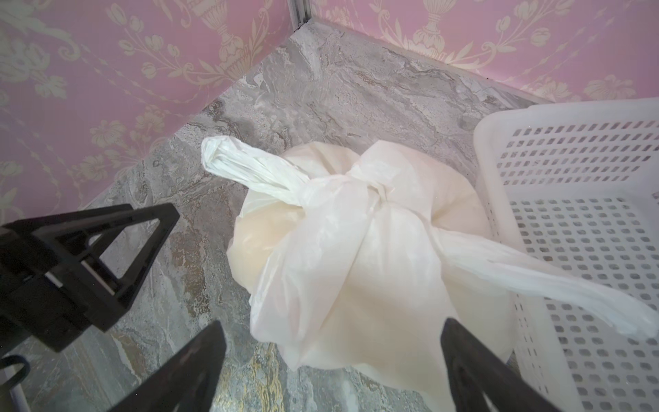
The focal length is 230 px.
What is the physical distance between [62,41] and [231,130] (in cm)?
22.9

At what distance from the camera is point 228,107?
0.432 metres

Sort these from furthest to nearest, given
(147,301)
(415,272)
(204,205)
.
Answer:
(204,205) → (147,301) → (415,272)

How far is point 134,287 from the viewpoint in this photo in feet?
0.539

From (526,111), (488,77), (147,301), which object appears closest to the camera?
(526,111)

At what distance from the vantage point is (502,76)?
16.11 inches

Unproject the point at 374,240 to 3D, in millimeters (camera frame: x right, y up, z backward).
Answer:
(28, -24, -151)

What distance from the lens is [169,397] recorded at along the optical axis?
0.065m

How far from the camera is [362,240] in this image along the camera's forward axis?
152 millimetres

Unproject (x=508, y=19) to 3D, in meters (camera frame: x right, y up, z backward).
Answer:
(0.269, 0.257, -0.351)

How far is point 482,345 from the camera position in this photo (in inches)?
2.99

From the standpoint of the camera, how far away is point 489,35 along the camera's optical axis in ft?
1.245

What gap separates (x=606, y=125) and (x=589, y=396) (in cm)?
24.6

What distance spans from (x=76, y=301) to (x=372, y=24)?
0.595 metres

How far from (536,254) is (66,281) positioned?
0.417 m

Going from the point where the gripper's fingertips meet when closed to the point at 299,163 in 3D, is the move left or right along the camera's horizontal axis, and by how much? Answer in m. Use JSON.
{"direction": "left", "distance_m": 0.026}

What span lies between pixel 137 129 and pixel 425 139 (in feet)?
1.687

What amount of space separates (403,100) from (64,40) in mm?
497

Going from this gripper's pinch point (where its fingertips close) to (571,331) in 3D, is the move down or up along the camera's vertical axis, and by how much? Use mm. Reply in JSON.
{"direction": "down", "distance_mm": 73}

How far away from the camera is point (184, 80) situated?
0.454 metres

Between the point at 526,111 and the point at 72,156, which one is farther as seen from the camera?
the point at 72,156

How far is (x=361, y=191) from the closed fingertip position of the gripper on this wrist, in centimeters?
8.7

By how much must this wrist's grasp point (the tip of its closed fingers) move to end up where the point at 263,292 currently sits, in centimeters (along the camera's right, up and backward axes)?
(-4.5, -0.8, -6.3)

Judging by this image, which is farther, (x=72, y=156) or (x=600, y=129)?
(x=72, y=156)

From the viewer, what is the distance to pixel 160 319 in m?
0.281

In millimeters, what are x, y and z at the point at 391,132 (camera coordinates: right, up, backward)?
(96, 102, -371)

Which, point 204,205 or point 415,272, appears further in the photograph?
point 204,205
